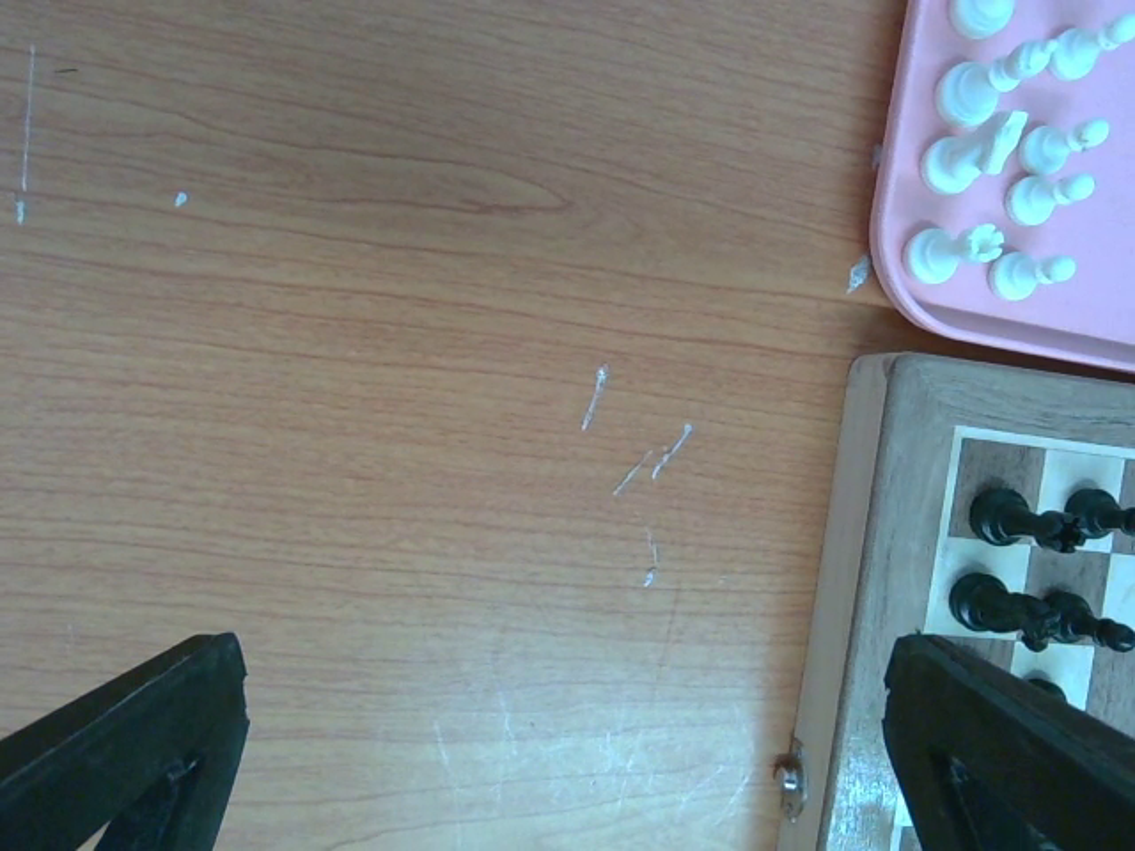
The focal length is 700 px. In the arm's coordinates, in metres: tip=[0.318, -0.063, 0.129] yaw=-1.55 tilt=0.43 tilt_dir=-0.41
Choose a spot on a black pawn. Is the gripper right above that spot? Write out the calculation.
Black pawn: pixel (1002, 518)
Where the gripper would land: (492, 526)
Gap right in the picture: about 0.147 m
Gap up in the picture: about 0.003 m
Picture right, in the arm's axes = (cos(yaw), sin(yaw)) = (cos(-1.55), sin(-1.55)) = (0.021, -1.000)
Picture up, in the arm's axes = (-sin(yaw), cos(yaw)) = (1.000, 0.021)
Move = gap right * picture right + gap up * picture up = 0.147 * (0.021, -1.000) + 0.003 * (1.000, 0.021) = (0.006, -0.147) m
Goal = tip + move = (0.318, -0.063) + (0.006, -0.147) = (0.324, -0.210) m
Length of the move = sqrt(0.006^2 + (-0.147)^2) = 0.147 m
Lined up (within 0.02 m)? 0.147 >= 0.02, so no
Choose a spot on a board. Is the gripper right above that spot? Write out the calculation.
Board: pixel (940, 429)
Where the gripper would land: (492, 526)
Gap right in the picture: about 0.132 m
Gap up in the picture: about 0.029 m
Picture right, in the arm's axes = (cos(yaw), sin(yaw)) = (cos(-1.55), sin(-1.55)) = (0.021, -1.000)
Picture up, in the arm's axes = (-sin(yaw), cos(yaw)) = (1.000, 0.021)
Move = gap right * picture right + gap up * picture up = 0.132 * (0.021, -1.000) + 0.029 * (1.000, 0.021) = (0.032, -0.131) m
Goal = tip + move = (0.318, -0.063) + (0.032, -0.131) = (0.350, -0.194) m
Length of the move = sqrt(0.032^2 + (-0.131)^2) = 0.135 m
Lined up (within 0.02 m)? 0.135 >= 0.02, so no
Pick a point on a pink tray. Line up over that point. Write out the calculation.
Pink tray: pixel (1077, 320)
Where the gripper would land: (492, 526)
Gap right in the picture: about 0.201 m
Gap up in the picture: about 0.065 m
Picture right, in the arm's axes = (cos(yaw), sin(yaw)) = (cos(-1.55), sin(-1.55)) = (0.021, -1.000)
Picture up, in the arm's axes = (-sin(yaw), cos(yaw)) = (1.000, 0.021)
Move = gap right * picture right + gap up * picture up = 0.201 * (0.021, -1.000) + 0.065 * (1.000, 0.021) = (0.069, -0.200) m
Goal = tip + move = (0.318, -0.063) + (0.069, -0.200) = (0.387, -0.263) m
Length of the move = sqrt(0.069^2 + (-0.200)^2) = 0.212 m
Lined up already (within 0.02 m)? 0.212 >= 0.02, so no
